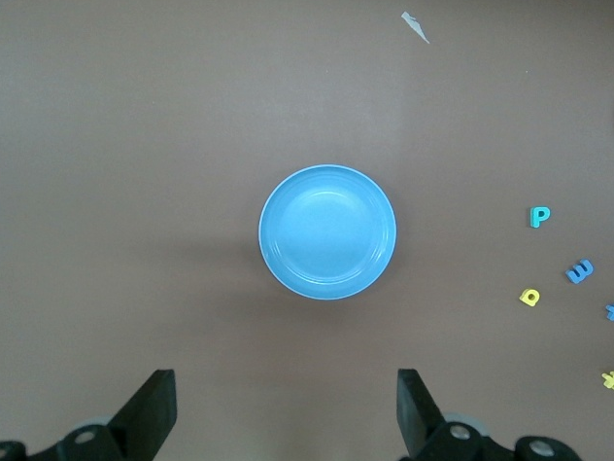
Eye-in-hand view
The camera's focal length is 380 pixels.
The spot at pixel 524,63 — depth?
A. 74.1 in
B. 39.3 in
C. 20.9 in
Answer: C.
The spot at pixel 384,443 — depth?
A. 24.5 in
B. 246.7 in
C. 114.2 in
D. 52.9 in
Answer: A.
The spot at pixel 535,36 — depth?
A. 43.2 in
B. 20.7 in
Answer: B.
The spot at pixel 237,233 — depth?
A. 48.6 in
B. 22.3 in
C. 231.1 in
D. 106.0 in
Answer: B.
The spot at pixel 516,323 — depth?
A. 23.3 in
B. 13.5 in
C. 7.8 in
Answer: A.
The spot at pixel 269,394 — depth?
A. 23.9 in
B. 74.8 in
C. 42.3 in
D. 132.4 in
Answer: A.
